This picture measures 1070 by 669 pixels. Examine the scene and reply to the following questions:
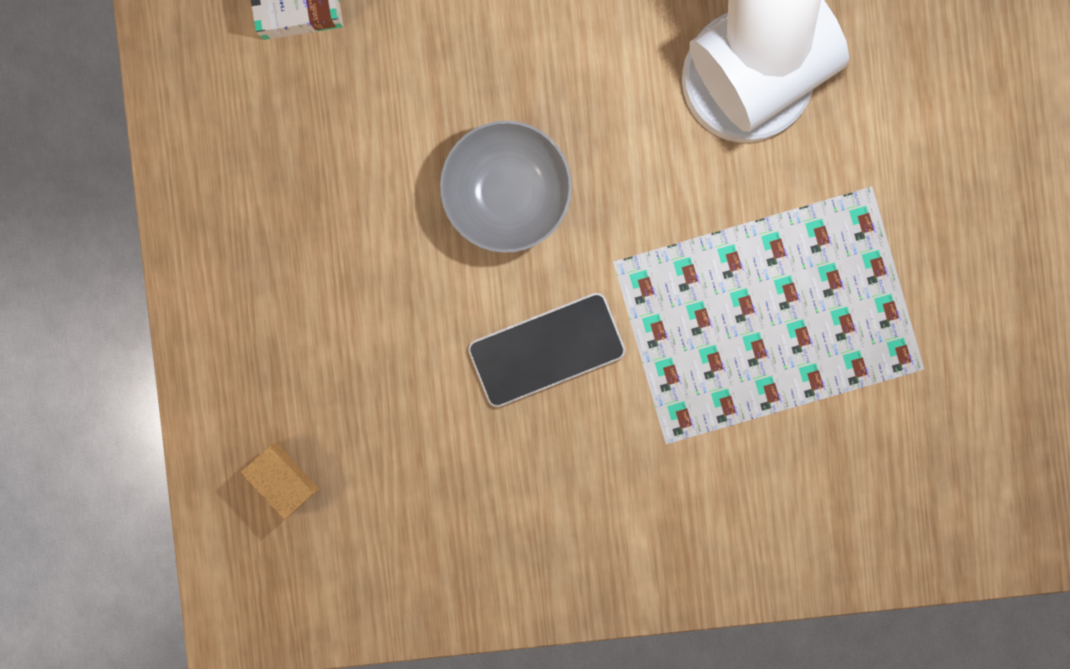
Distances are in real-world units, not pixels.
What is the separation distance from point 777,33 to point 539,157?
1.095 feet

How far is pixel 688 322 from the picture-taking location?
131.3cm

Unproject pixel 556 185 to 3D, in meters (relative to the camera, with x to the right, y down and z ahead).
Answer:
(0.023, -0.162, 1.288)

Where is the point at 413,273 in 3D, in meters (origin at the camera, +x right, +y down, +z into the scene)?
(-0.134, -0.067, 1.312)

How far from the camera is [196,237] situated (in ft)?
4.30

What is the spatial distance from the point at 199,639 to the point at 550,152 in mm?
662

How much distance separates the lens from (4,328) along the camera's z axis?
224.7 centimetres

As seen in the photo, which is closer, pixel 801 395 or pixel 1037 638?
pixel 801 395

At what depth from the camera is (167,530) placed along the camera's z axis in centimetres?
225.4

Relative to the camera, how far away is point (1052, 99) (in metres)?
1.31

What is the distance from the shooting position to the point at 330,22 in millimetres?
1276

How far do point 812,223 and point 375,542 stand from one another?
0.60 m

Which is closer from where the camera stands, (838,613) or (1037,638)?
(838,613)

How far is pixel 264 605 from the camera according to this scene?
132.0 cm

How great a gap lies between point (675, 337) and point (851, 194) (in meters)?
0.25

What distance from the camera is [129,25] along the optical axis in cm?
130.7
